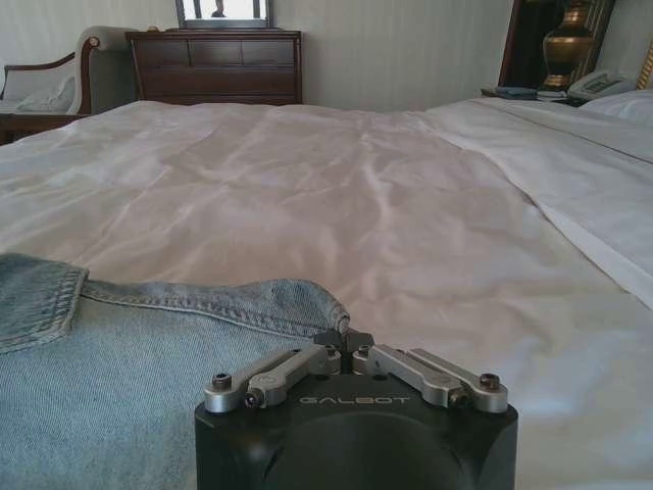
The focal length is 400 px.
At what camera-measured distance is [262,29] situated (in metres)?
2.66

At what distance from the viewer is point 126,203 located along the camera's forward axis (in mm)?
584

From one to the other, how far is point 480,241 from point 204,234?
336 millimetres

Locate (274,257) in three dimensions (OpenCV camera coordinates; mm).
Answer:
(-54, 11, 457)

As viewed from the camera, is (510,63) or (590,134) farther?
(510,63)

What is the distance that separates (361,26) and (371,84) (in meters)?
0.42

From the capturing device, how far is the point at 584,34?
1.80 m

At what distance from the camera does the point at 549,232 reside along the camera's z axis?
520mm

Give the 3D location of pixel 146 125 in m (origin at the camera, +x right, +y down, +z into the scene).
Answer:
(-0.485, -0.339, 1.095)

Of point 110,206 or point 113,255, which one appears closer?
point 113,255

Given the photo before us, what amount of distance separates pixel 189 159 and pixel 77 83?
2294 mm

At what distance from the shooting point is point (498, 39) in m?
2.97

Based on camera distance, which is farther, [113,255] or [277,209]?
[277,209]

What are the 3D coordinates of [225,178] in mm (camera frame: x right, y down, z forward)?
(-163, -118, 679)

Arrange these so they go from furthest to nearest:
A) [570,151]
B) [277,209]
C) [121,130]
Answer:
1. [121,130]
2. [570,151]
3. [277,209]

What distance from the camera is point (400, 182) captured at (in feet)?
2.20

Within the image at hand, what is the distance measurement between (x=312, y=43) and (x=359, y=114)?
77.98 inches

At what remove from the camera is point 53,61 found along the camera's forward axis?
9.941 ft

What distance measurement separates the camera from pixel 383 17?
291.7cm

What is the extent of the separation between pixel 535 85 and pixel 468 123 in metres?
2.46

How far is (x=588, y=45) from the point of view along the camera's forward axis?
181.9cm

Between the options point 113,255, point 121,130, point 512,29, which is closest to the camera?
point 113,255

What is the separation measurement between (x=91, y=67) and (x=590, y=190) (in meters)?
2.80
